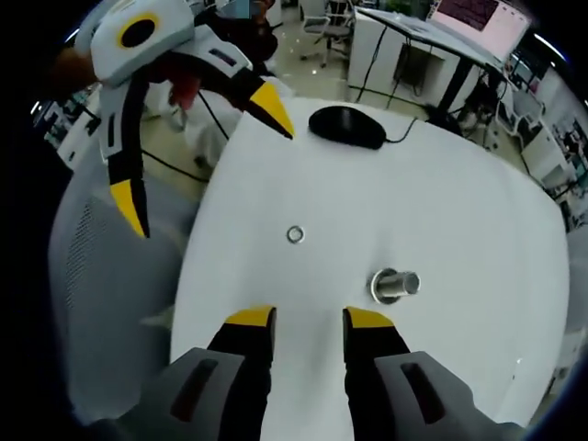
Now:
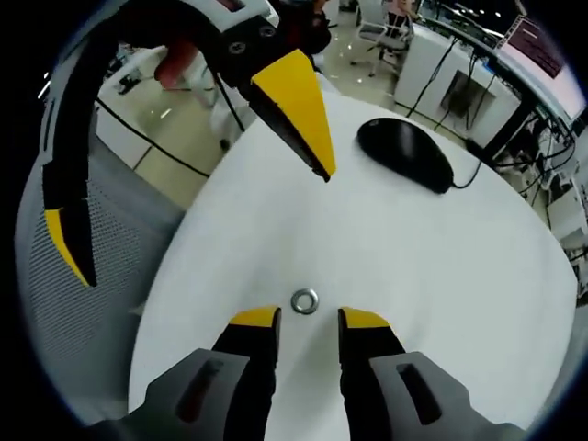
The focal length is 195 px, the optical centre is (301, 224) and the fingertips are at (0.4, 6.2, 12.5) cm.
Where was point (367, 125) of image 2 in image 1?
[313, 115]
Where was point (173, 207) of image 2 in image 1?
[188, 199]
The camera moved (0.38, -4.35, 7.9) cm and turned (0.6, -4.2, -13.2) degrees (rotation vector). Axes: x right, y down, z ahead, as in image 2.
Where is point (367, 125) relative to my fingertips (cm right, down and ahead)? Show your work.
In image 1: (313, 115)
Lens distortion: too large to triangulate
Estimated depth: about 16.9 cm
Right of the camera: about 6.5 cm
Down from the camera: about -9.9 cm
From the fingertips = (right, down, depth) - fingertips = (6.5, -9.9, 16.9) - (0.4, 6.2, 12.5) = (6.1, -16.1, 4.4) cm
Is that point where the fingertips would close? no
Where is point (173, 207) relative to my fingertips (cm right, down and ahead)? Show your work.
In image 1: (188, 199)
Lens distortion: too large to triangulate
Estimated depth: about 15.8 cm
Right of the camera: about -12.3 cm
Down from the camera: about -1.7 cm
From the fingertips = (right, down, depth) - fingertips = (-12.3, -1.7, 15.8) - (0.4, 6.2, 12.5) = (-12.7, -7.9, 3.3) cm
Is that point where the fingertips would close? no
